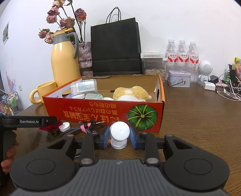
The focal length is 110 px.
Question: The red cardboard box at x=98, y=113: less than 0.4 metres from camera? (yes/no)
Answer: Yes

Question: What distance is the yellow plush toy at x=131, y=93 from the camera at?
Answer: About 0.288 metres

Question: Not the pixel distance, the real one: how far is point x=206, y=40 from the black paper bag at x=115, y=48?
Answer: About 0.519 metres

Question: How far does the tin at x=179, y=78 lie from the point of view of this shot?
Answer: About 0.450 metres

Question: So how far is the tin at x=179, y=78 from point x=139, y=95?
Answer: About 0.274 metres

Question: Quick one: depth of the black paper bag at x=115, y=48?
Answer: About 0.506 metres

